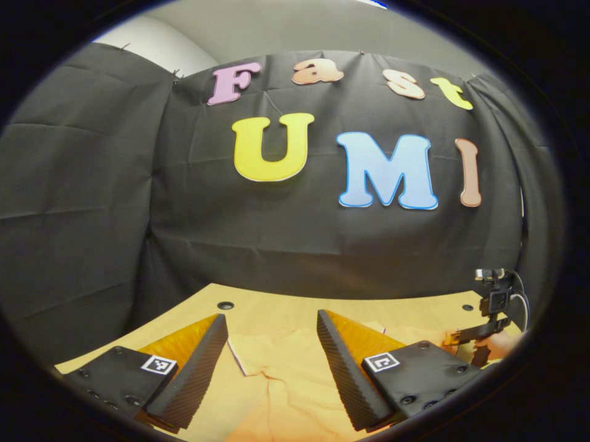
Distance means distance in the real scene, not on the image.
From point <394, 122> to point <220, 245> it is 898 mm.
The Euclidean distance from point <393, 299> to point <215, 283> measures 741 mm.
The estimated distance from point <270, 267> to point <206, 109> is 900 mm.
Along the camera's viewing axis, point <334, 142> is 658 mm out.
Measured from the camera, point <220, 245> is 755 mm away.
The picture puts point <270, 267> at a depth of 722 mm.
